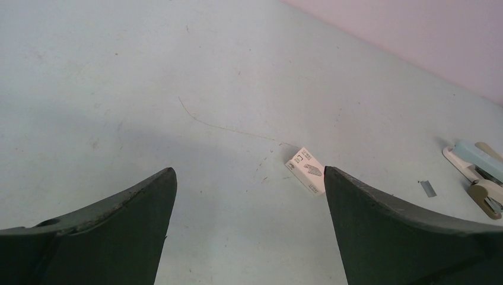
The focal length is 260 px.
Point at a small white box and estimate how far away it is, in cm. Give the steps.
Pixel: (304, 166)
Edge pixels: (301, 181), (320, 163)
Size in the image = √((320 - 301)² + (181 - 163)²) = 26 px
True size ≈ 3.3 cm
Distance from the camera = focal length · true size / size in the image = 260 · 3.3 / 26 = 33.0 cm
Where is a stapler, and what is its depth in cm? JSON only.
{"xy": [476, 160], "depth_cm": 44.3}
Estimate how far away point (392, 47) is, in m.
0.636
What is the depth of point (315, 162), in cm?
31.2
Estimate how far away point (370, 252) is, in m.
0.093
